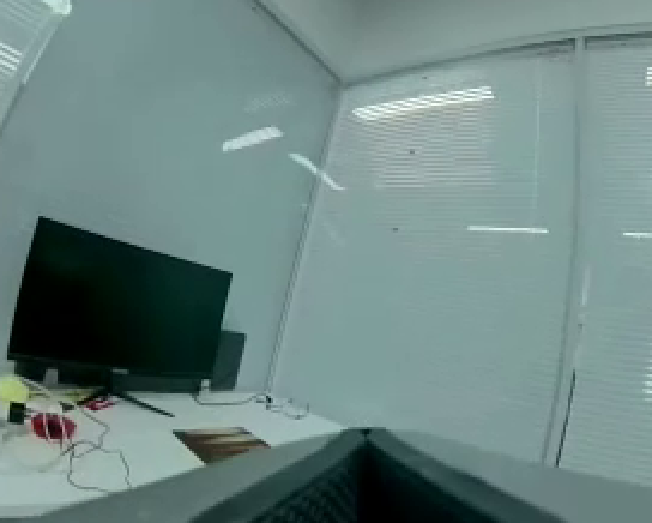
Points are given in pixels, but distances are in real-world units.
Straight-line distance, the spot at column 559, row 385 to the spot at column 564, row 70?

115.5 cm

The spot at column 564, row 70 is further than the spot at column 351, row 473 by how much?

103.5 cm

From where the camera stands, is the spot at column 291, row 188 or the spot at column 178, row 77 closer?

the spot at column 178, row 77

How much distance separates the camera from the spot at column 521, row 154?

117.6 cm

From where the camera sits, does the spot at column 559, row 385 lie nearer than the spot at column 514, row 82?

yes

